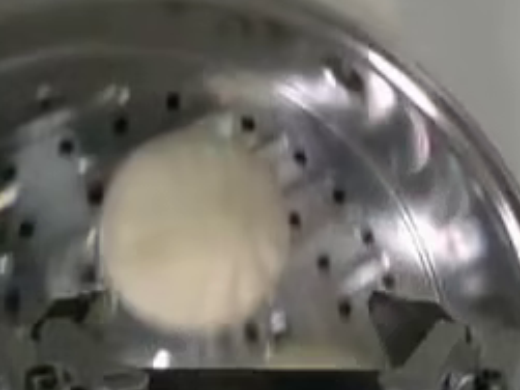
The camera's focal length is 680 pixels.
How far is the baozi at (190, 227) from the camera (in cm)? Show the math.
Real size ≈ 7.4 cm
Endpoints: (100, 227), (289, 227)
Apparent size = 289 − 100 = 189 px
Distance = focal length × real size ÷ apparent size = 680 × 7.4 ÷ 189 = 26.6 cm
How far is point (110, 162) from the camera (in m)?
0.282
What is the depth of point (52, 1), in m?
0.218
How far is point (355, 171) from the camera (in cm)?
30.8
